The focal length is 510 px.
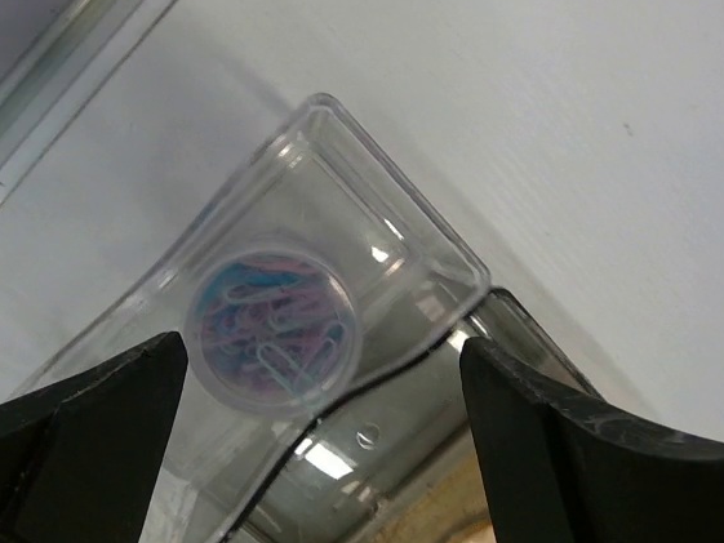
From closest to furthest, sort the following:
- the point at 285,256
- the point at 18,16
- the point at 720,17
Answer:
the point at 285,256
the point at 18,16
the point at 720,17

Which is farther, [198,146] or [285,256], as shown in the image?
[198,146]

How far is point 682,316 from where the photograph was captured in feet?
0.828

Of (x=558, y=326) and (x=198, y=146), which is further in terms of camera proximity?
(x=558, y=326)

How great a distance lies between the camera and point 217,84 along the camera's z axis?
0.203 metres

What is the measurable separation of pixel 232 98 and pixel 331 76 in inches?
1.61

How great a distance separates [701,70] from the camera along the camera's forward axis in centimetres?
23.4

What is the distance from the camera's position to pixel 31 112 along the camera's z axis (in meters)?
0.200

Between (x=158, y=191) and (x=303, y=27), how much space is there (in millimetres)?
89

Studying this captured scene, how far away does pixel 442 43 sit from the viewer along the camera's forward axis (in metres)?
0.215

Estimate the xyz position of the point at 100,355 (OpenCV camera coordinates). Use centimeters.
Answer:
(-11.3, 3.6, 21.2)

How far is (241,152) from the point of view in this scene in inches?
8.21

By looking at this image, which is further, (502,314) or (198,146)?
(198,146)

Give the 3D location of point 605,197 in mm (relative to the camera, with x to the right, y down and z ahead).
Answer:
(111, -33, 237)

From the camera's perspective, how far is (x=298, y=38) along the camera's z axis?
0.206 metres

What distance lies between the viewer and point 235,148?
0.208 meters

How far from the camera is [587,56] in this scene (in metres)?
0.225

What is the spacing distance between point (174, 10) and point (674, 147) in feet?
0.736

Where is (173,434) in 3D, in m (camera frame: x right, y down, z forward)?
(-0.084, 0.073, 0.220)

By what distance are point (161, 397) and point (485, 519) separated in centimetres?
13.9

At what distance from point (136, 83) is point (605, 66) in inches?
7.81

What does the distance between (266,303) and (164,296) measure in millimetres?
69

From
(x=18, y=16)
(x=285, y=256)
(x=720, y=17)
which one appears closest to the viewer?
(x=285, y=256)
